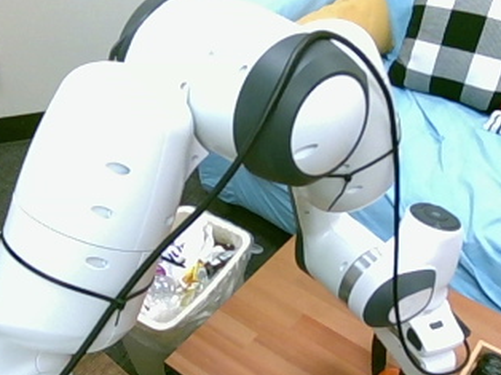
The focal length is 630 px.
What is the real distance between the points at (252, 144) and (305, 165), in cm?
3.8
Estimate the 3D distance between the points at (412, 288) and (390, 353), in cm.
27.4
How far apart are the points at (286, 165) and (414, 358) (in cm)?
54.7
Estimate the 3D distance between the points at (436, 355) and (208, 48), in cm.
56.5
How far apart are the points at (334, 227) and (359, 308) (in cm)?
11.1
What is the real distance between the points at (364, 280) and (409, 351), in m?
0.191
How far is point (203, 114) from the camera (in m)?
0.451
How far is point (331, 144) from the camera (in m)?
0.419
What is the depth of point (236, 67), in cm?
42.4
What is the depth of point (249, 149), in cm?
42.6
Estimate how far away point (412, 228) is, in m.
0.782
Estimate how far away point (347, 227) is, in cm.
81.7
